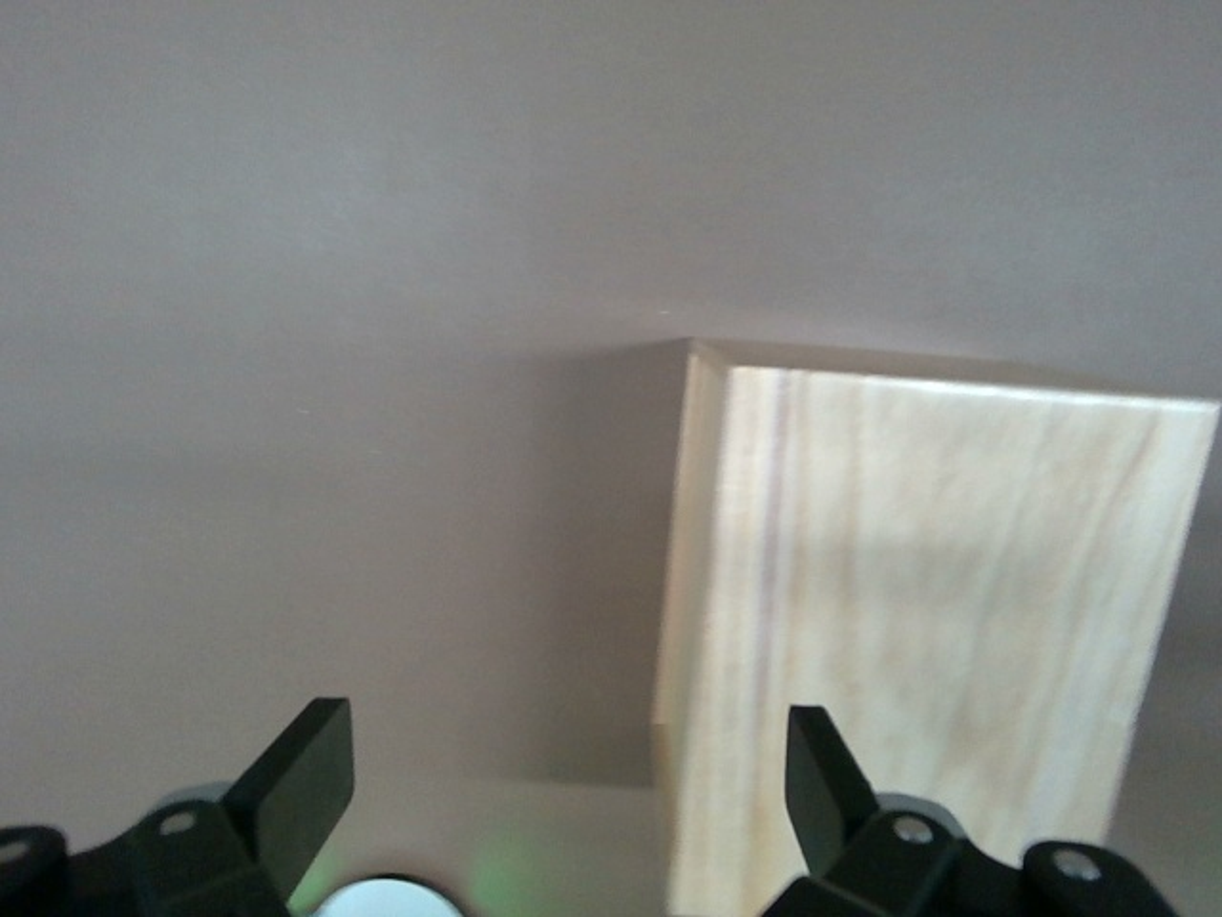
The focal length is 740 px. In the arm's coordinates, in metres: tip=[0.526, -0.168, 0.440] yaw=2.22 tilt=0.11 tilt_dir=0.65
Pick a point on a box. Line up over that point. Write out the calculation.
Box: at (917, 633)
Going straight down, the gripper lands at: (604, 437)
Gap right in the picture ≈ 0.178 m
Gap up in the picture ≈ -0.082 m
Picture right, in the arm's axes = (cos(yaw), sin(yaw)) = (cos(2.22), sin(2.22)) = (-0.605, 0.797)
Picture up, in the arm's axes = (-sin(yaw), cos(yaw)) = (-0.797, -0.605)
Move = gap right × picture right + gap up × picture up = 0.178 × (-0.605, 0.797) + (-0.082) × (-0.797, -0.605) = (-0.042, 0.191) m
New position = tip + move = (0.526, -0.168) + (-0.042, 0.191) = (0.484, 0.023) m
Distance to move = √((-0.042)² + 0.191²) = 0.196 m
Lined up before moving (within 0.02 m)? 0.196 ≥ 0.02, so no
